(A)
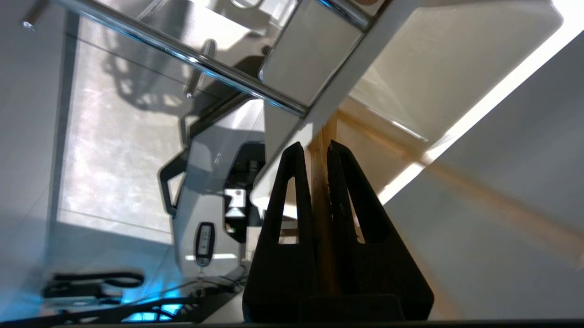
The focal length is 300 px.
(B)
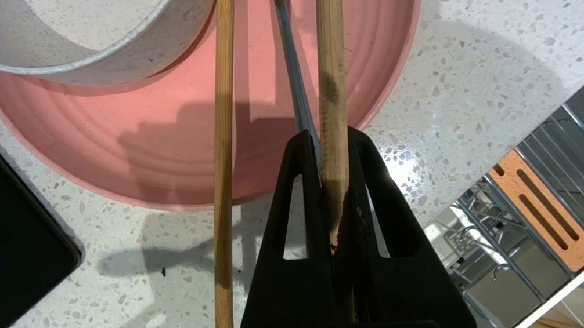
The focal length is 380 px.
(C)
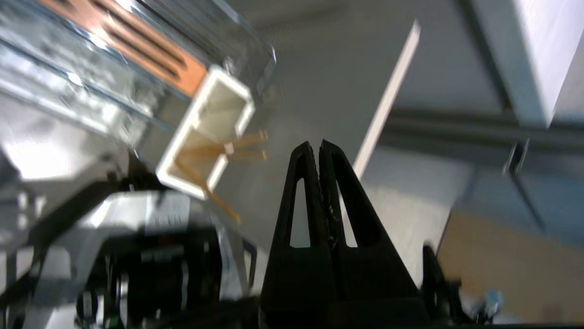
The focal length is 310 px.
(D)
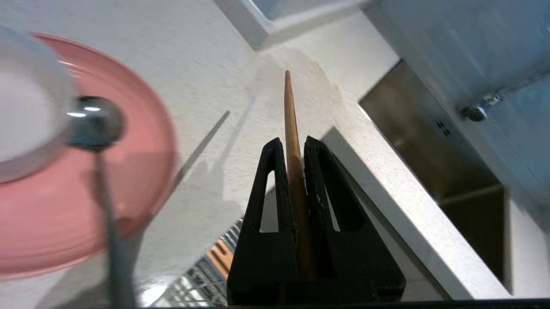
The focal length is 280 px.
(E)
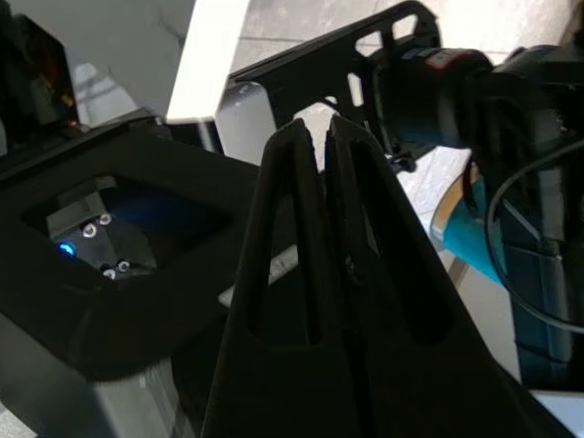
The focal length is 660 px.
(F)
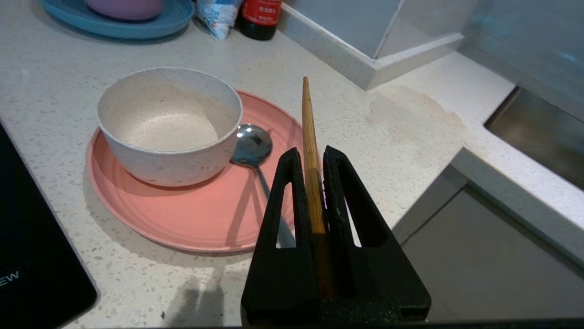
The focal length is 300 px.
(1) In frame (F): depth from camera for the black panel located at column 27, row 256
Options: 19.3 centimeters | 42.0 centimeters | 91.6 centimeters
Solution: 19.3 centimeters
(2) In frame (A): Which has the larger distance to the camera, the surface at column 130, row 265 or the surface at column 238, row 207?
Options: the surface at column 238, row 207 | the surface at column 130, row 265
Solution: the surface at column 130, row 265
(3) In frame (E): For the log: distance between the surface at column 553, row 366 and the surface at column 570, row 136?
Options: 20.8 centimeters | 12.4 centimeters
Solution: 20.8 centimeters
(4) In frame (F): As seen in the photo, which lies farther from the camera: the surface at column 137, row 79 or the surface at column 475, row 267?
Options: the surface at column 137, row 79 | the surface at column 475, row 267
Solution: the surface at column 475, row 267
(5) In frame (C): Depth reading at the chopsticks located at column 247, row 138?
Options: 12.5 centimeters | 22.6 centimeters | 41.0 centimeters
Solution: 41.0 centimeters
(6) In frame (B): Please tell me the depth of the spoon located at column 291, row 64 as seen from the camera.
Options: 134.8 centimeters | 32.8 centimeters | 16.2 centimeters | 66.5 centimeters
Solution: 16.2 centimeters
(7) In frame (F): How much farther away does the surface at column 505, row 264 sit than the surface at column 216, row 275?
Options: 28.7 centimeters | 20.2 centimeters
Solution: 28.7 centimeters
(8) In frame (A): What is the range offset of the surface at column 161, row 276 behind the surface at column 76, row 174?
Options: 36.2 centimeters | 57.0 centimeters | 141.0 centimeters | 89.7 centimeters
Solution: 36.2 centimeters
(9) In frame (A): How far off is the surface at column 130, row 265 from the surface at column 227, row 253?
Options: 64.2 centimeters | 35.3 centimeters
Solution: 64.2 centimeters
